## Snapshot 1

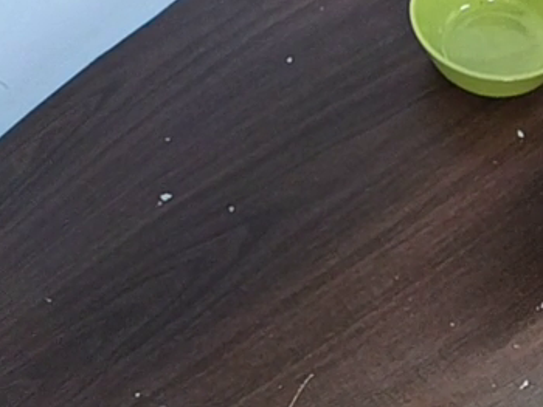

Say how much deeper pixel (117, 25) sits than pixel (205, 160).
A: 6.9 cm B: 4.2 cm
A

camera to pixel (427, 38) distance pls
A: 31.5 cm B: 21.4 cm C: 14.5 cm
A

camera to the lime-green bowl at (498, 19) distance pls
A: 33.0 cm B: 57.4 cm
A

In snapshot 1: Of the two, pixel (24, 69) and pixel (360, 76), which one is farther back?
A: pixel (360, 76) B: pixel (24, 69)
B

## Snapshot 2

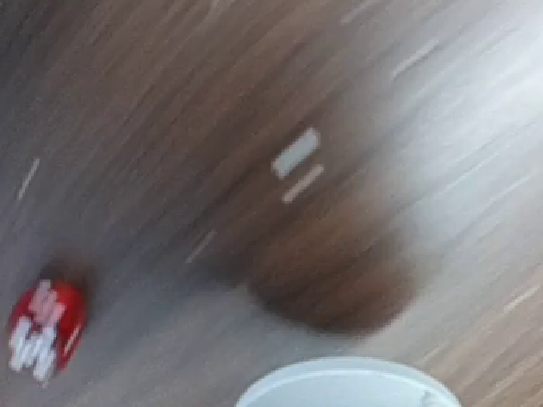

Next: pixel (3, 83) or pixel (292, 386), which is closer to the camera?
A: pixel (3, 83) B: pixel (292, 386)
B

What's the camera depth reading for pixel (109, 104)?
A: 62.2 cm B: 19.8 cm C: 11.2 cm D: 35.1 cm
C

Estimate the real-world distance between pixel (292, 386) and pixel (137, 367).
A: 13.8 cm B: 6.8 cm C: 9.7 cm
B

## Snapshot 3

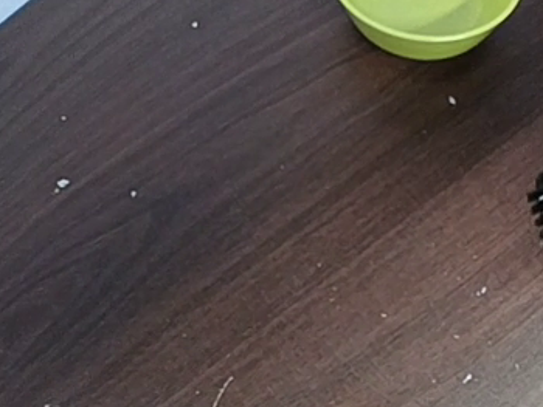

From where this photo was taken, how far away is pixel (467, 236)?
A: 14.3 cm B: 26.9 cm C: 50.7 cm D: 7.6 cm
B

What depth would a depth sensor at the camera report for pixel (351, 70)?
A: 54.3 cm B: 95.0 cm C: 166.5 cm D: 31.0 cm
D

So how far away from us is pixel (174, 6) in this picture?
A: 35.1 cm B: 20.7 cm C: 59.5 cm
A

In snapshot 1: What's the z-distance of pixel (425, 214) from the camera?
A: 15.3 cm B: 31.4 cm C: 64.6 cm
B

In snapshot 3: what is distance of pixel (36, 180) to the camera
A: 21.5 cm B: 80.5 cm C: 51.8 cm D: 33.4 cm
D

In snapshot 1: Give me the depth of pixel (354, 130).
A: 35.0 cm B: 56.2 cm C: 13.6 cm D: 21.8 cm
A

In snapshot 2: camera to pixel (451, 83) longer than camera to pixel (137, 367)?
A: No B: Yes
A

